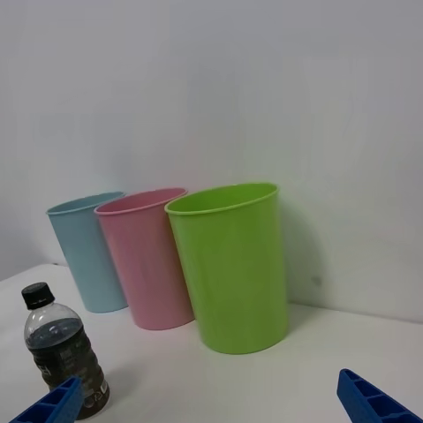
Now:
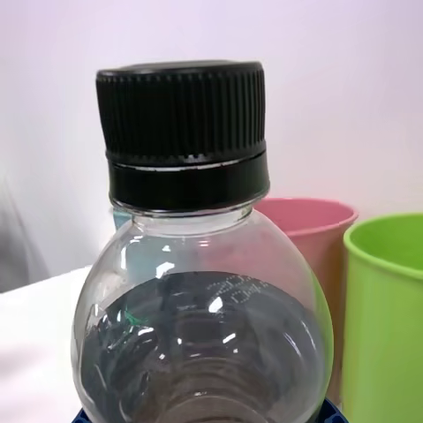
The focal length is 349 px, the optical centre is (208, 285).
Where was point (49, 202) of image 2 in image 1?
out of view
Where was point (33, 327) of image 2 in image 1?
out of view
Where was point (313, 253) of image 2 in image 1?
[157, 216]
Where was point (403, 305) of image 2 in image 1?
[180, 228]
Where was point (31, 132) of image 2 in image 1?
out of view
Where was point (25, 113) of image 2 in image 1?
out of view
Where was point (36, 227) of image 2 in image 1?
out of view
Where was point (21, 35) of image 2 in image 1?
out of view
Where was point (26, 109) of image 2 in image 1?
out of view
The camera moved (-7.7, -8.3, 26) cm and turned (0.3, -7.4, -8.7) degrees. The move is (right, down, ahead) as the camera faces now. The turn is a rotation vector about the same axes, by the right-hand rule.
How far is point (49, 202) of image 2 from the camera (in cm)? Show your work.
In image 1: out of view, so can't triangulate
Depth by eye ≈ 106.6 cm
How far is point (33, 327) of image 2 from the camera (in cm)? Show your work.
In image 1: out of view, so can't triangulate
Depth by eye ≈ 65.3 cm
